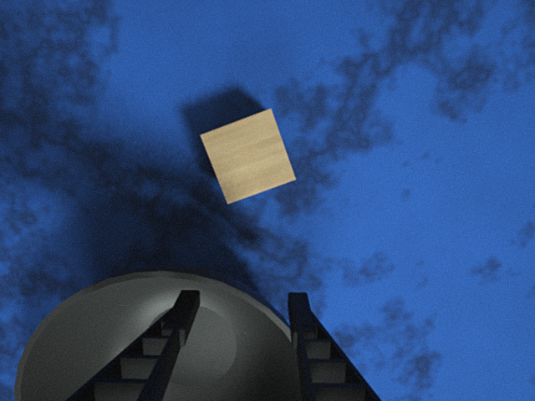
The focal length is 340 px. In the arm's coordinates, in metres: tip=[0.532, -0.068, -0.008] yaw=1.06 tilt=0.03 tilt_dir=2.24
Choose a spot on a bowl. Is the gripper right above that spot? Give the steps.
Bowl: pixel (204, 368)
Spot straight below the gripper: (244, 291)
Error right in the picture ~ -0.028 m
Error up in the picture ~ -0.071 m
Picture right, in the arm's axes = (cos(yaw), sin(yaw)) = (cos(1.06), sin(1.06)) = (0.489, 0.872)
Picture up, in the arm's axes = (-sin(yaw), cos(yaw)) = (-0.872, 0.489)
Move = error right * picture right + error up * picture up = -0.028 * (0.489, 0.872) + (-0.071) * (-0.872, 0.489) = (0.048, -0.059) m
Goal = tip + move = (0.532, -0.068) + (0.048, -0.059) = (0.580, -0.127) m
Length of the move = sqrt(0.048**2 + (-0.059)**2) = 0.076 m
Lined up (within 0.02 m)? 0.076 >= 0.02, so no
